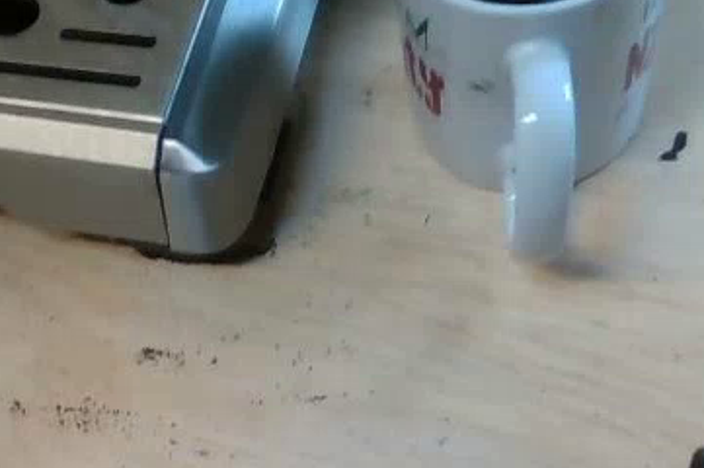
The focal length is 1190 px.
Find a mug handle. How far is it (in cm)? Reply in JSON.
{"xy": [539, 158], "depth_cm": 33.2}
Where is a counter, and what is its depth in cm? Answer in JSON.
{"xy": [285, 461], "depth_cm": 38.5}
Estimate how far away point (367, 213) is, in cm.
42.3
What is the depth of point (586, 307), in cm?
39.3
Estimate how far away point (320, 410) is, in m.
0.391
